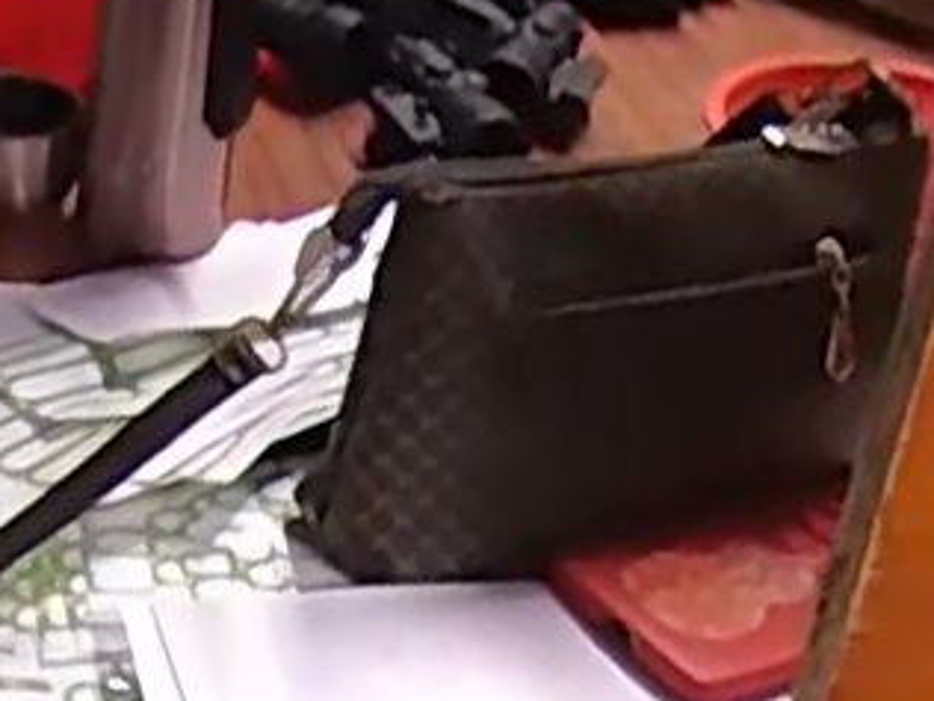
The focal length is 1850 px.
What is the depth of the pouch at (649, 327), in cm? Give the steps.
Edges: (303, 535), (901, 98)
Physical size ≈ 25.4 cm
Apparent size = √((901 - 303)² + (535 - 98)²) = 741 px
Depth = focal length × physical size / apparent size = 1850 × 25.4 / 741 = 63.4 cm
